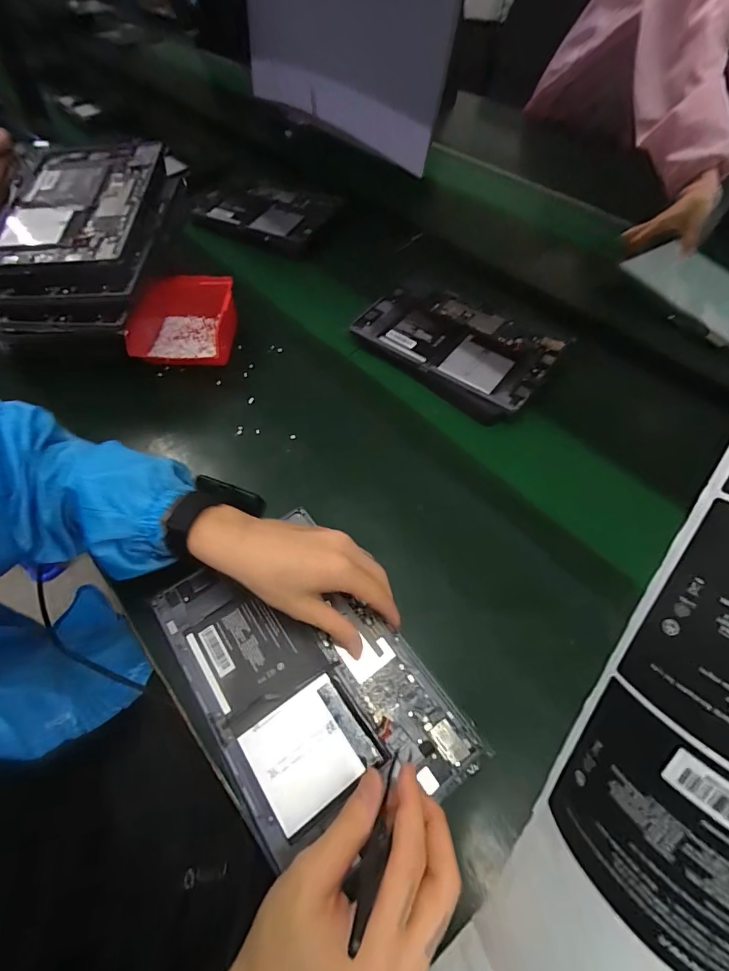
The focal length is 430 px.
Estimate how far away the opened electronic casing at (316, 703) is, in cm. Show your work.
Edges: (194, 572), (312, 841)
True span ≈ 24.8 cm
Span in pixels = √((312 − 194)² + (841 − 572)²) = 294 px
Distance = focal length × true span ÷ span in pixels = 430 × 24.8 ÷ 294 = 36.3 cm
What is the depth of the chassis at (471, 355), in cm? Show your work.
Edges: (378, 299), (530, 398)
True span ≈ 25.1 cm
Span in pixels = √((530 − 378)² + (398 − 299)²) = 181 px
Distance = focal length × true span ÷ span in pixels = 430 × 25.1 ÷ 181 = 59.6 cm
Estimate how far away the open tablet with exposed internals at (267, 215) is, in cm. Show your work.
Edges: (194, 200), (329, 222)
True span ≈ 25.6 cm
Span in pixels = √((329 − 194)² + (222 − 200)²) = 137 px
Distance = focal length × true span ÷ span in pixels = 430 × 25.6 ÷ 137 = 80.4 cm
